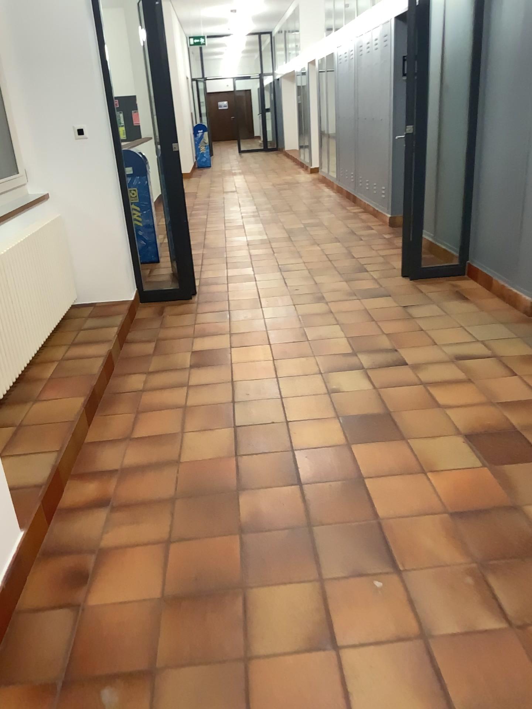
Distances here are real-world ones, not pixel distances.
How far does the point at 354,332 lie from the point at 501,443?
4.71 feet

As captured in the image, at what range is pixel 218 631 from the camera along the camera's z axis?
169 cm

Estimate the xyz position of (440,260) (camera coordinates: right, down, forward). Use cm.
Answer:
(148, -73, 499)

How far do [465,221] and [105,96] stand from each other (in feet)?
9.25

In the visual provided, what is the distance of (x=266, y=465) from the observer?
2449 millimetres

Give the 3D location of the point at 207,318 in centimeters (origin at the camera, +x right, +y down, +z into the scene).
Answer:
(-40, -20, 419)

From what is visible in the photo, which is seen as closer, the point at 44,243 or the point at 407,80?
the point at 44,243

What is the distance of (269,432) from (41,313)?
1563mm

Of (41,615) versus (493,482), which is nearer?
(41,615)

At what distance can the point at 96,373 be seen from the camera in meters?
3.24

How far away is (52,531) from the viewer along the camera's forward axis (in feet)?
7.01

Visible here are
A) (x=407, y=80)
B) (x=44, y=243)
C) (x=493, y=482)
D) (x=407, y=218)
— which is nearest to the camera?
(x=493, y=482)

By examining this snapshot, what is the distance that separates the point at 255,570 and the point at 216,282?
131 inches

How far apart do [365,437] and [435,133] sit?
3082 mm

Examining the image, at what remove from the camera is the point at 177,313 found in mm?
4340

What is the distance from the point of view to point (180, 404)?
3008 mm

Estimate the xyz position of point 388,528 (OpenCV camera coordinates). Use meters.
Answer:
(0.42, 0.63, 2.03)

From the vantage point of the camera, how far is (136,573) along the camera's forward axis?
75.6 inches

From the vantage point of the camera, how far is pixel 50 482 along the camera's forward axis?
88.4 inches

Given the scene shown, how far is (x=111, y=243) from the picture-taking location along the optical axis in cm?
425

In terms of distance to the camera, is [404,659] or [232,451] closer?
[404,659]

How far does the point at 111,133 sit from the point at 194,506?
2.86m

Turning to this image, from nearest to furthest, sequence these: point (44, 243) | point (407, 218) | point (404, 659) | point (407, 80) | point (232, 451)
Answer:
point (404, 659) → point (232, 451) → point (44, 243) → point (407, 80) → point (407, 218)
